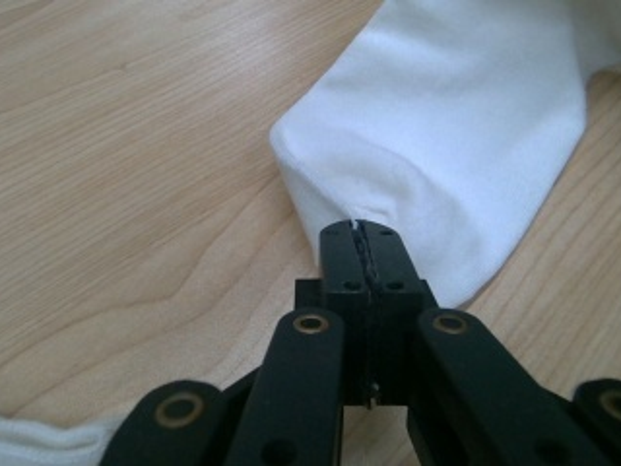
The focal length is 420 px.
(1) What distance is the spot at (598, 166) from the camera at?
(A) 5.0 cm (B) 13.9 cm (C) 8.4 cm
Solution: (B)
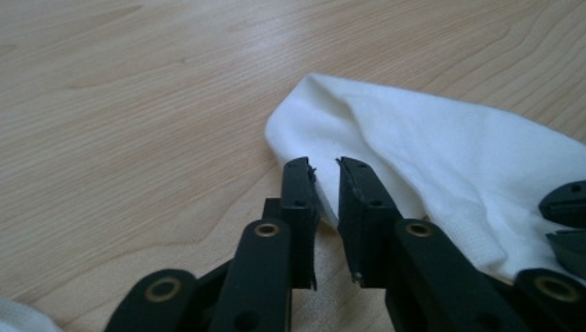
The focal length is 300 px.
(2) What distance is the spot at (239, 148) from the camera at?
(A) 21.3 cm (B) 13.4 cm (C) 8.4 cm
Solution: (B)
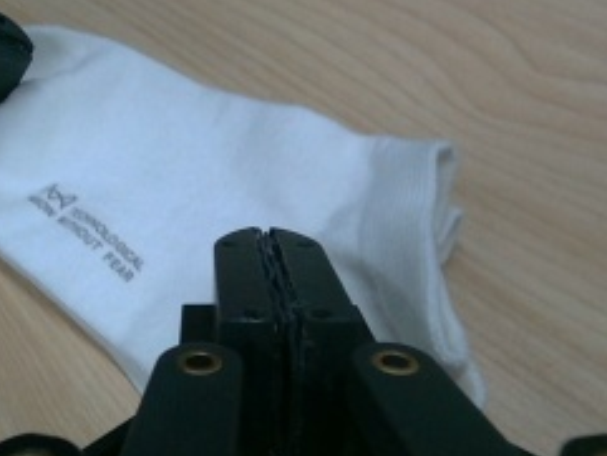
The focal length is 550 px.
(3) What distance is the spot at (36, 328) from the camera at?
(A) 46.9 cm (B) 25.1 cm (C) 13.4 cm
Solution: (C)
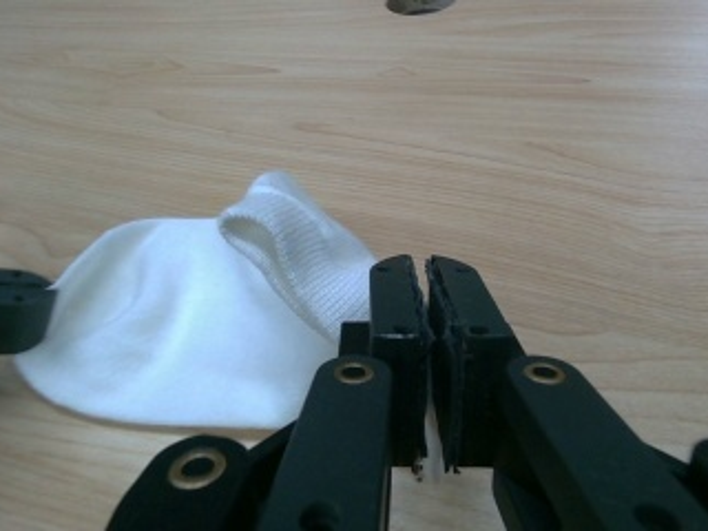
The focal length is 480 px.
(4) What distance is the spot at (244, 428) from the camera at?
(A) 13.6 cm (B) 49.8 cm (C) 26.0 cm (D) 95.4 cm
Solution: (A)
